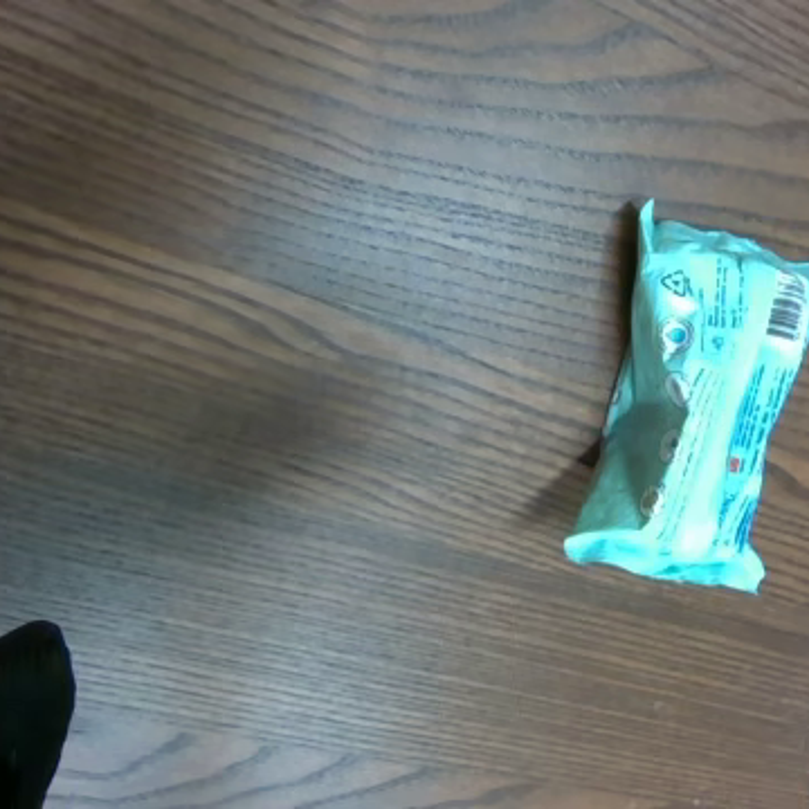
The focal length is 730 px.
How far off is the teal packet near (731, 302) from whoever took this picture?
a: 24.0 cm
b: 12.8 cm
a: 24.0 cm
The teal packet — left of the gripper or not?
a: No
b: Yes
a: No
